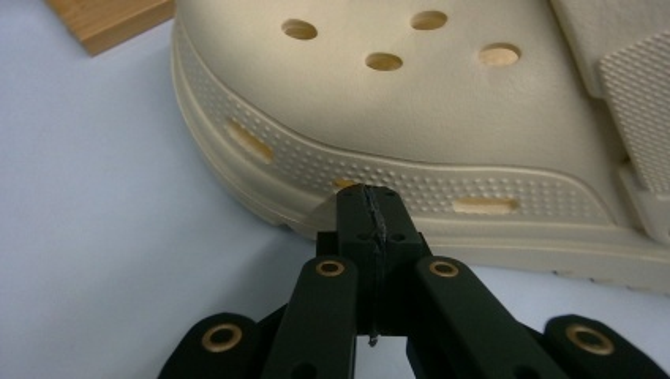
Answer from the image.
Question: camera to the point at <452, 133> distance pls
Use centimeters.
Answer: ~11.0cm

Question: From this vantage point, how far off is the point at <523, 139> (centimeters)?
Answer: ~11.0cm

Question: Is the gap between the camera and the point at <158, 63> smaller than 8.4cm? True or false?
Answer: false

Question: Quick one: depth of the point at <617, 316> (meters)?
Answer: ~0.140m

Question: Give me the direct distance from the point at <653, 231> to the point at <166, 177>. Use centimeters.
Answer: ~18.2cm

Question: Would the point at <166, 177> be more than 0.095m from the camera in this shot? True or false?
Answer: true

